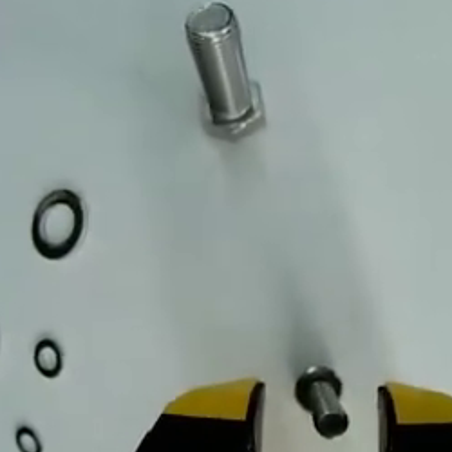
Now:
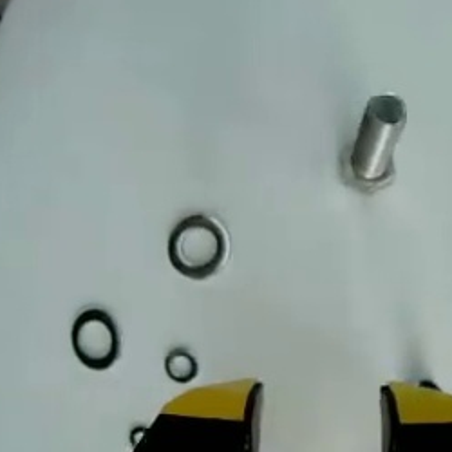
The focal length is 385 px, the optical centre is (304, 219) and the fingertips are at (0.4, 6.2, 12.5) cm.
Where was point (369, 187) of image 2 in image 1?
[232, 130]
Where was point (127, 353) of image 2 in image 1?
[2, 347]
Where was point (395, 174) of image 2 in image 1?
[261, 111]
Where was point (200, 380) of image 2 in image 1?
[68, 373]
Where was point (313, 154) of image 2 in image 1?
[178, 108]
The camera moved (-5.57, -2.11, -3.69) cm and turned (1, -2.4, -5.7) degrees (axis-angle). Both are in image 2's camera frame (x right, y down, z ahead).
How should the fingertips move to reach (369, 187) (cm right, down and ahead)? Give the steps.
In image 1: (232, 130)
Lens distortion: small
Corrected for the turn = (232, 130) rotated by (-1, 2.4, 5.7) degrees = (258, 132)
Disparity in x = 258 - 369 = -111 px
Pixels from centre = 258 - 304 = -46 px
Depth = (focal length × move right - pixels from centre × move ahead) / disparity = (385 × (-5.57) - (-46) × (-3.69)) / (-111) = (-2144.45 - 169.74) / (-111) = -2314.19 / (-111) = 20.8 cm
Right of the camera = (x - centre x) × depth / focal length = (369 - 304) × 20.8 / 385 = 3.5 cm
Down from the camera = (y - centre y) × depth / focal length = (187 - 219) × 20.8 / 385 = -1.7 cm
From the fingertips = (right, down, depth) - fingertips = (3.5, -1.7, 20.8) - (0.4, 6.2, 12.5) = (3.1, -7.9, 8.3) cm
Between the fingers? no
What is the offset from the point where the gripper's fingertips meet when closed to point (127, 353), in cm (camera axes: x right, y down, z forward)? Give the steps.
In image 1: (2, 347)
Lens distortion: too large to triangulate
Depth ≈ 18.6 cm
Right of the camera ≈ -9.7 cm
Down from the camera ≈ 7.3 cm
From the fingertips = (right, down, depth) - fingertips = (-9.7, 7.3, 18.6) - (0.4, 6.2, 12.5) = (-10.1, 1.1, 6.1) cm
Between the fingers? no
